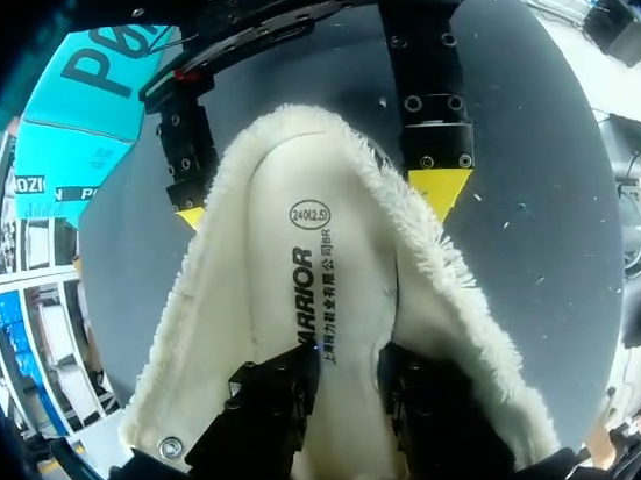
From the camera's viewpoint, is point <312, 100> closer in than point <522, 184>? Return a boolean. false
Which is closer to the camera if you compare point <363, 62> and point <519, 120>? point <519, 120>
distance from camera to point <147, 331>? 18.2 centimeters
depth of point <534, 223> 8.5 centimeters
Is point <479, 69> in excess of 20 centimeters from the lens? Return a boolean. false
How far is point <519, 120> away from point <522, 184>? 3.6 centimeters
